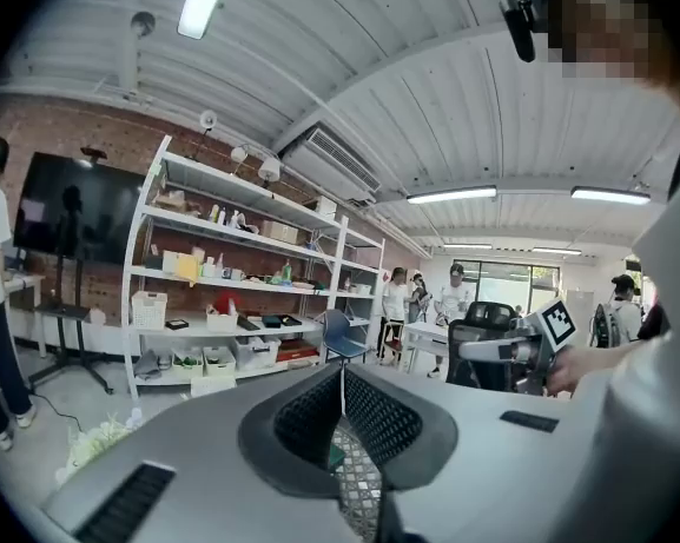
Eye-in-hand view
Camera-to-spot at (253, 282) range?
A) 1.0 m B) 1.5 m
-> B) 1.5 m
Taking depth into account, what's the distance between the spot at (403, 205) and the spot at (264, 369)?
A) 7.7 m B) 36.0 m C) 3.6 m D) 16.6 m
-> C) 3.6 m
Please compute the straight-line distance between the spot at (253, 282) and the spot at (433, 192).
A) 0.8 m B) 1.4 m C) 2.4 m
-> C) 2.4 m
